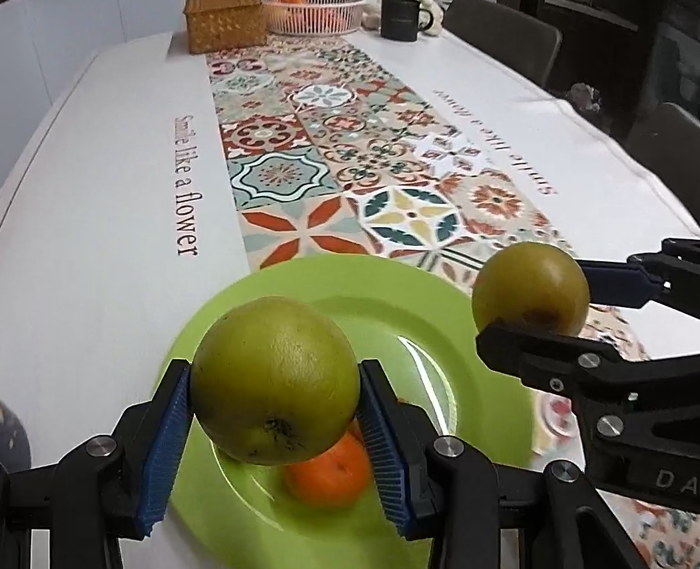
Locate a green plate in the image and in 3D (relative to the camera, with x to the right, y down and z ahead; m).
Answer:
[332, 544], at (-0.003, 0.127, 0.172)

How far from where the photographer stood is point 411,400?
23.9 cm

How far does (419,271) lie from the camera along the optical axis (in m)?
0.29

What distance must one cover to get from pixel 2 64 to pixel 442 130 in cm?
151.2

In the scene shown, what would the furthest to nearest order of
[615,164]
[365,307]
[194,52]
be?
[194,52]
[615,164]
[365,307]

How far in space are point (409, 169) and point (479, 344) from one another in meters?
0.30

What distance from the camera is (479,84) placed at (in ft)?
2.04

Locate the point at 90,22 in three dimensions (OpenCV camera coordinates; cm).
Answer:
(-106.7, -114.4, 123.6)

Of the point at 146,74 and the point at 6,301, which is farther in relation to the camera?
the point at 146,74

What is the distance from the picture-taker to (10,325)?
0.799 feet

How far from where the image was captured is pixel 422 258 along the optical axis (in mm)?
326

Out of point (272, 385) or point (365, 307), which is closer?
point (272, 385)

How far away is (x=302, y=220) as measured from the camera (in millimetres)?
346

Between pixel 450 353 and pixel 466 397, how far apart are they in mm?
31

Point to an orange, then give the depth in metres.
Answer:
(328, 469), 0.175 metres

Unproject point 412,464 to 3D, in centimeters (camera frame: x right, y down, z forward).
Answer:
(1.4, 3.7, 7.9)

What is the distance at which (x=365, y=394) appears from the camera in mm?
109

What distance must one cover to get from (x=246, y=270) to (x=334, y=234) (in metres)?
0.08

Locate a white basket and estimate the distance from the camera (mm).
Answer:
[312, 10], 701 mm

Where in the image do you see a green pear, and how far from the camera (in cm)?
(274,378), 9.4 cm

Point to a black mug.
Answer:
[401, 18]

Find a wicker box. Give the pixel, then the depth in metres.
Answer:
[223,18], 0.638 metres

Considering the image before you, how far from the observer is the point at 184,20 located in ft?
4.66
